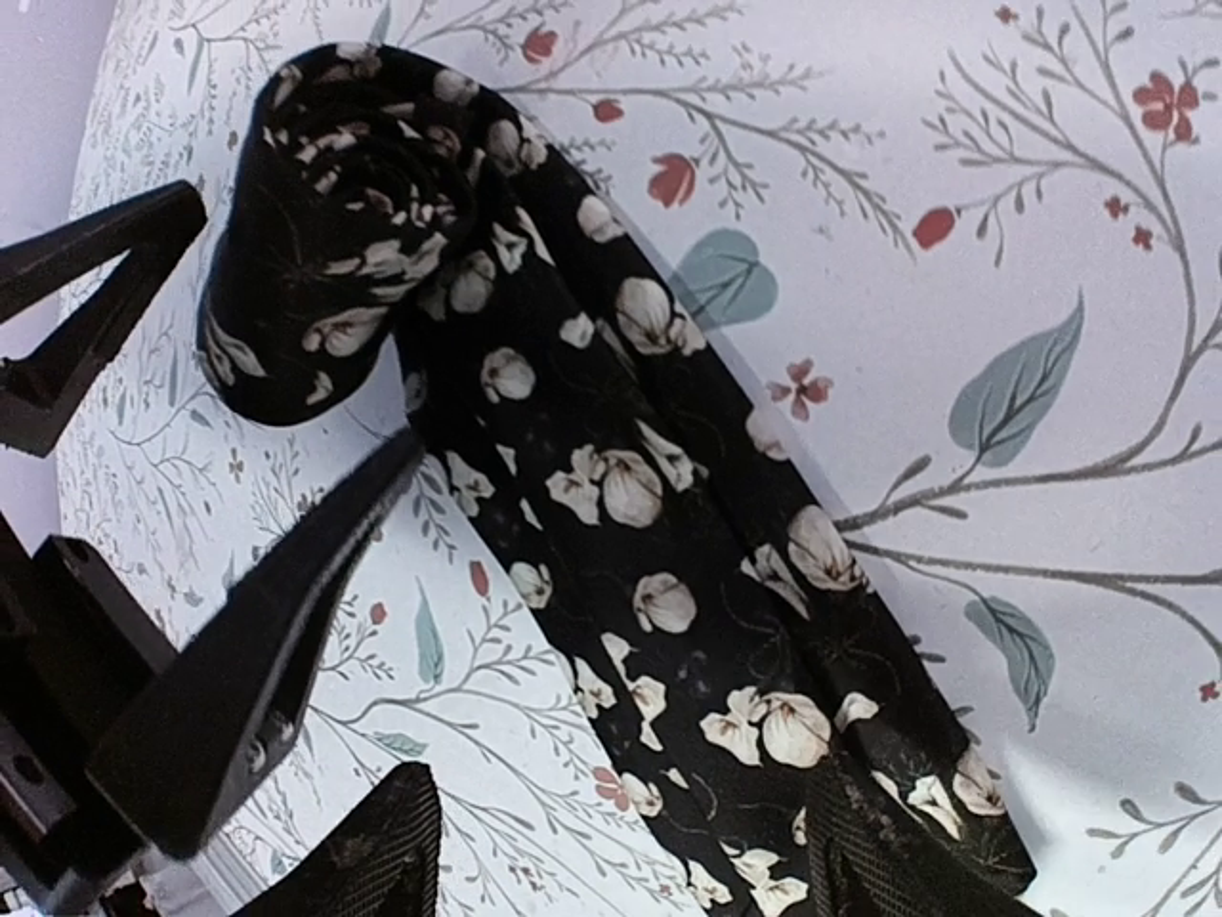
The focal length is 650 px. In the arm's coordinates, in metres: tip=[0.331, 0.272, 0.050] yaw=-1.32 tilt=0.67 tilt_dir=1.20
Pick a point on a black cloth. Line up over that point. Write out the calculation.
Black cloth: at (753, 688)
Spot straight below the gripper: (702, 717)
Gap right in the image ≈ 0.009 m
Gap up in the image ≈ 0.008 m
Image right, in the arm's axes = (cos(yaw), sin(yaw)) = (cos(-1.32), sin(-1.32)) = (0.248, -0.969)
Image up, in the arm's axes = (-sin(yaw), cos(yaw)) = (0.969, 0.248)
Move = gap right · image right + gap up · image up = 0.009 · (0.248, -0.969) + 0.008 · (0.969, 0.248) = (0.010, -0.007) m
Target = tip + move = (0.331, 0.272) + (0.010, -0.007) = (0.341, 0.265) m
Distance to move = √(0.010² + (-0.007)²) = 0.012 m
Lined up already (within 0.02 m)? 0.012 < 0.02, so yes
